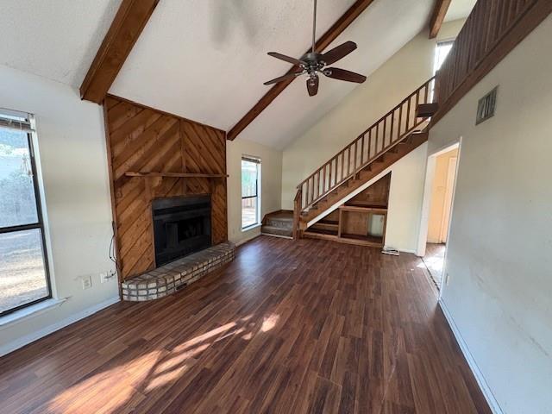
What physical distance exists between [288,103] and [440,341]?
176 inches

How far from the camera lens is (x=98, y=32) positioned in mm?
2037

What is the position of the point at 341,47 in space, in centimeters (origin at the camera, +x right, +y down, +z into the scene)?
(64, -158, 223)

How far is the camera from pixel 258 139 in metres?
5.52

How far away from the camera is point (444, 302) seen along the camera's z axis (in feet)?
8.98

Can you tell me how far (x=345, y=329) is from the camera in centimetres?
236

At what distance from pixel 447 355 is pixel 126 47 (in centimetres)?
414

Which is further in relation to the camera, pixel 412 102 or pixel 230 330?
pixel 412 102

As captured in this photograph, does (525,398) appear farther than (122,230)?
No

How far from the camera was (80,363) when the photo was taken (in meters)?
1.92

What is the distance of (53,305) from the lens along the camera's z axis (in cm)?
230

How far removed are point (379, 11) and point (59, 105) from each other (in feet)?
15.1

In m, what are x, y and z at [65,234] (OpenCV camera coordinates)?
(-2.19, 0.28, 2.35)

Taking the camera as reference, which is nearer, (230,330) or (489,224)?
(489,224)

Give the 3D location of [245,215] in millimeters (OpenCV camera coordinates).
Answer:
(-785, 210, 5785)

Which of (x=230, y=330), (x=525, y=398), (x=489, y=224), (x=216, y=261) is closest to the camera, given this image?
(x=525, y=398)

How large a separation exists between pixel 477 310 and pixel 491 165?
4.11 ft

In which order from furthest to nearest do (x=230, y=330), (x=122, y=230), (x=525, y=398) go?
(x=122, y=230) > (x=230, y=330) > (x=525, y=398)

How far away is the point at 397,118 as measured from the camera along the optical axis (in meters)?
5.61

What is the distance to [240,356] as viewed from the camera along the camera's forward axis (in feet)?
6.54

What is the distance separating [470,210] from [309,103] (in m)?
3.94

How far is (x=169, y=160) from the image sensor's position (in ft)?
11.3

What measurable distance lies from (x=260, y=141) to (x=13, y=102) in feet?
13.8
